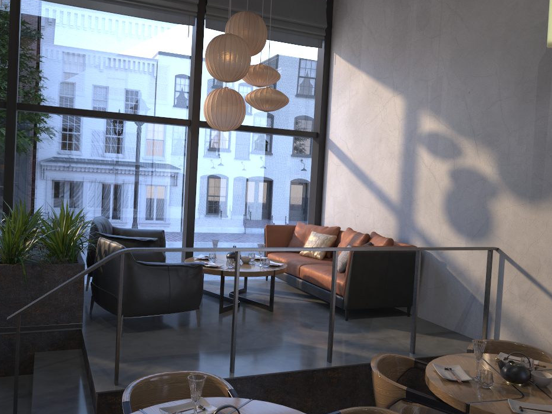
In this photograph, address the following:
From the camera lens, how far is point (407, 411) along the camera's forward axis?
3390 millimetres

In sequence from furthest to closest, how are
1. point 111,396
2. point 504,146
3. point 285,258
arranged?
point 285,258, point 504,146, point 111,396

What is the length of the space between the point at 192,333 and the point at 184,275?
0.49m

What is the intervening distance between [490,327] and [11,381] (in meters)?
3.97

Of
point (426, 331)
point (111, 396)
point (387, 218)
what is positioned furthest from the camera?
point (387, 218)

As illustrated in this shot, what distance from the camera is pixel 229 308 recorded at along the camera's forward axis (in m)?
5.25

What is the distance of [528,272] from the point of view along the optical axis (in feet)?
13.8

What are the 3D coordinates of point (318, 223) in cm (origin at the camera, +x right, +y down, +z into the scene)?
(60, 23, 734)

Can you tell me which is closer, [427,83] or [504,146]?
[504,146]

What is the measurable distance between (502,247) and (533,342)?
2.60 ft

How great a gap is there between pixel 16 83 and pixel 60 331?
294 cm

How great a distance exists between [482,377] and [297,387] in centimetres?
130

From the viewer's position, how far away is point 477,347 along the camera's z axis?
306 cm

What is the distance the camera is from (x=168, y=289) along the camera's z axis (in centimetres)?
435

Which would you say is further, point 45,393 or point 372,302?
point 372,302

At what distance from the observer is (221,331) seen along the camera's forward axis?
14.9ft

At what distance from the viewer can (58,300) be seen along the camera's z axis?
170 inches

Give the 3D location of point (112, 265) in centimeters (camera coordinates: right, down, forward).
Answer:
(-135, 49, 431)

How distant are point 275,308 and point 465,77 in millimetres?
2938

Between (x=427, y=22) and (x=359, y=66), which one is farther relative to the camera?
(x=359, y=66)

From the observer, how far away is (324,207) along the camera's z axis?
7.27 metres

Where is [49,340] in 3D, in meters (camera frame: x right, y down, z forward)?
(-1.87, 1.10, 4.31)

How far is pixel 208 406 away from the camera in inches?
99.0
